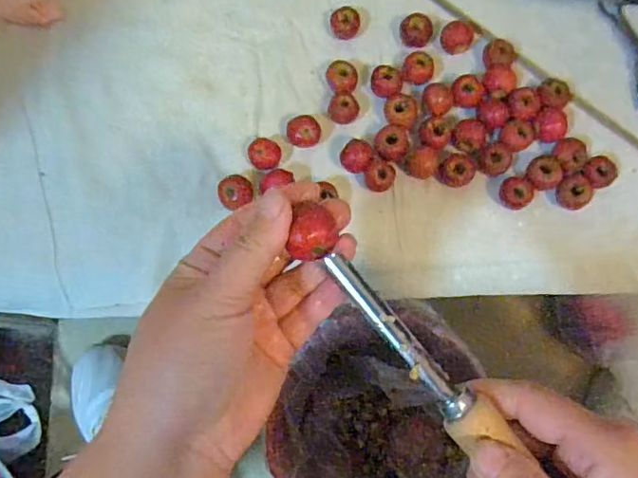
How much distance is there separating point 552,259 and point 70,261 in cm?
37.4

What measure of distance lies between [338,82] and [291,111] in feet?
0.15

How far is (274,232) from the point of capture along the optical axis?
23.4 cm

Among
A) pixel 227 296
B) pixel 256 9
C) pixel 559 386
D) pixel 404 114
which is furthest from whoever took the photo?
pixel 559 386

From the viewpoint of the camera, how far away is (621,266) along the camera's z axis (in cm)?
41.7

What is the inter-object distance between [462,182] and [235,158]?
180mm

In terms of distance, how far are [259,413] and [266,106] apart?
0.907 ft

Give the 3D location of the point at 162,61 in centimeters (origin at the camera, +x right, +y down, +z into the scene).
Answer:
(-13.0, -14.9, 47.0)

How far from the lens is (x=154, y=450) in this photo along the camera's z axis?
0.21 metres

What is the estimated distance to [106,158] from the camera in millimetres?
454

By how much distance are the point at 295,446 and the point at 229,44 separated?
35.7cm

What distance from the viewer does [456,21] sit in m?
0.44

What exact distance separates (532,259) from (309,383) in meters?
0.23

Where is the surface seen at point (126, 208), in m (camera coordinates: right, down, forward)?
(-0.151, -0.024, 0.443)

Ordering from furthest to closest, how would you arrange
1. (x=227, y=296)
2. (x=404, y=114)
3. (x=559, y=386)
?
(x=559, y=386) → (x=404, y=114) → (x=227, y=296)

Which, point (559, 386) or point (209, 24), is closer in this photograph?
point (209, 24)

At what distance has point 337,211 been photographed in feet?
0.84

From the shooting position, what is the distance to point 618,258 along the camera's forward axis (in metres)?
0.42

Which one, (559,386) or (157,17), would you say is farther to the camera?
(559,386)

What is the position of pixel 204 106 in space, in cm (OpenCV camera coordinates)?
(-9.3, -10.9, 45.8)

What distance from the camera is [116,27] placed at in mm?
477

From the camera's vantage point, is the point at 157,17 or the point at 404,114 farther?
the point at 157,17

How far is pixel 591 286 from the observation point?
417 millimetres
